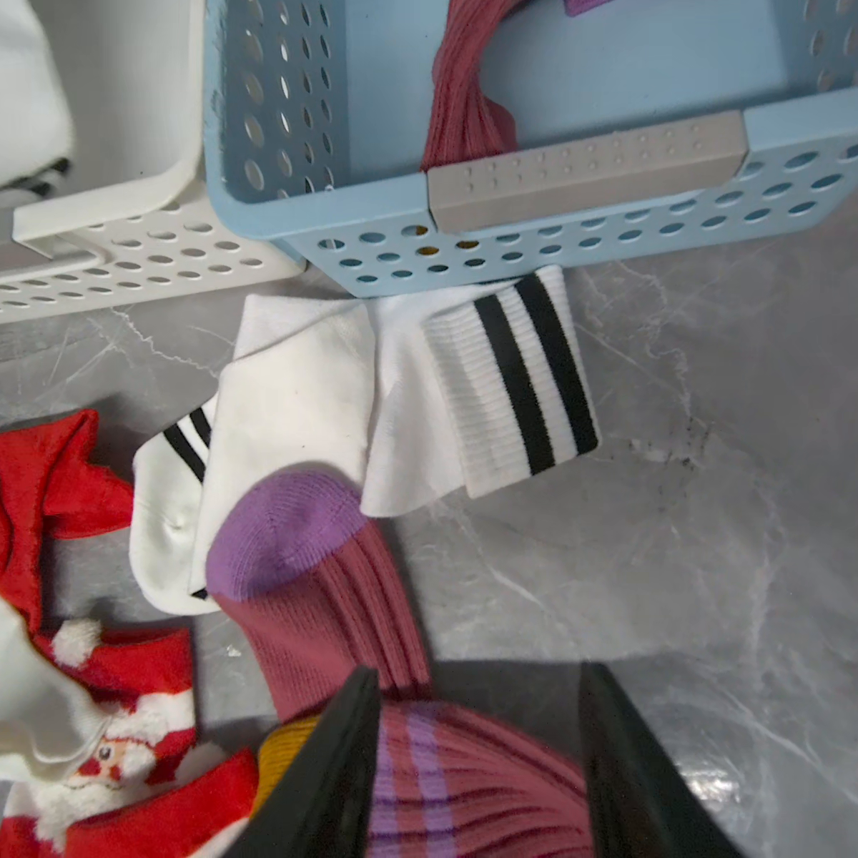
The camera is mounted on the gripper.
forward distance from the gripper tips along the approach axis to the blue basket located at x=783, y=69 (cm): 17.6
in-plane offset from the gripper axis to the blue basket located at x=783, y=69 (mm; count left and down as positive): [-129, -119]
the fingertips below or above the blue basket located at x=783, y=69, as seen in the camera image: below
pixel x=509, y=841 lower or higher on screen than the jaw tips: lower
